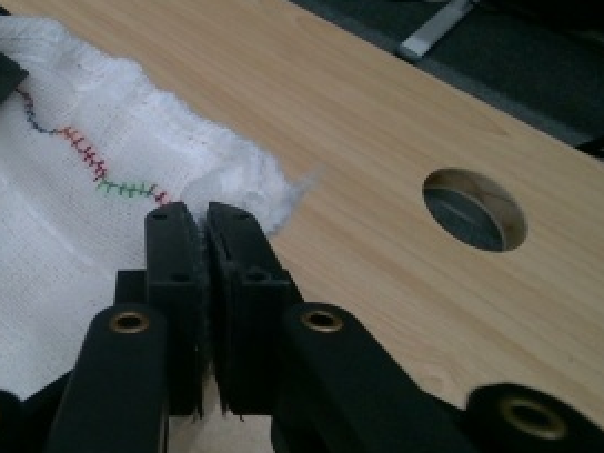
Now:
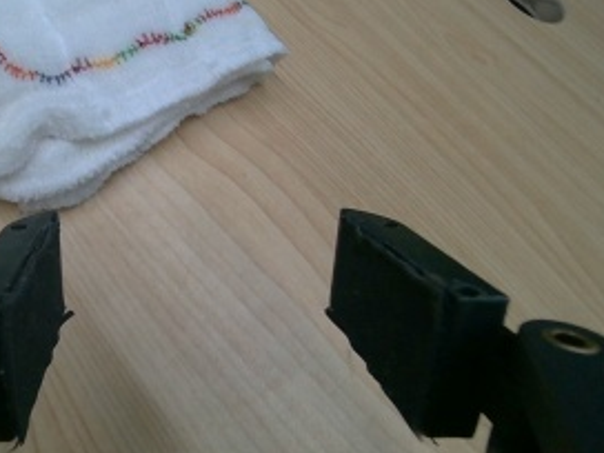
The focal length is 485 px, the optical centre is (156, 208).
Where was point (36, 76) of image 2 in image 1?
out of view
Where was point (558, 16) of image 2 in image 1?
[517, 224]
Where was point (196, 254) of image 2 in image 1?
out of view
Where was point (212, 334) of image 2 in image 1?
out of view
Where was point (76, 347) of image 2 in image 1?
out of view
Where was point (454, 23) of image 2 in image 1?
[377, 316]
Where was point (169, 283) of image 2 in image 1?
out of view
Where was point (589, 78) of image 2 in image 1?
[592, 342]
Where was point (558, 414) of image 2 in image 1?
on the gripper
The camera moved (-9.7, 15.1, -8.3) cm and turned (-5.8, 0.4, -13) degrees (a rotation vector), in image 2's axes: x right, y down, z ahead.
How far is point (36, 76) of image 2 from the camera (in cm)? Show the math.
Same point in image 1: out of view, so can't triangulate
Depth by eye ≈ 16.6 cm
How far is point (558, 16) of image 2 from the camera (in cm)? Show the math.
Same point in image 1: (517, 224)
Lens distortion: small
Without the rotation = (517, 224) rotated by (5.8, -0.4, 13) degrees = (502, 255)
Shift in y = 255 - 16 = 239 px
Pixels from centre = 255 - 208 = 47 px
Depth = (focal length * move down - pixels from centre * move ahead) / shift = (485 * 15.1 - 47 * (-8.3)) / 239 = (7323.5 - (-390.1)) / 239 = 7713.6 / 239 = 32.3 cm
